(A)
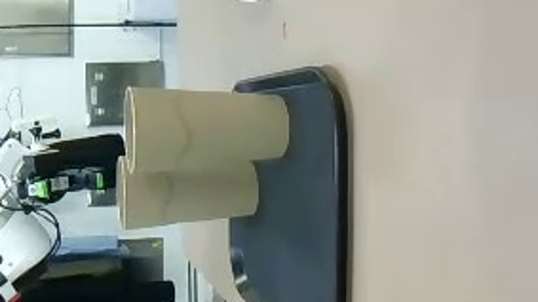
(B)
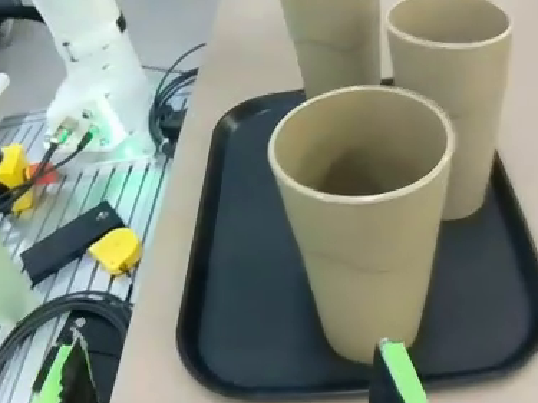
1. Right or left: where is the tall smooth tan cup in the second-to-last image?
Left.
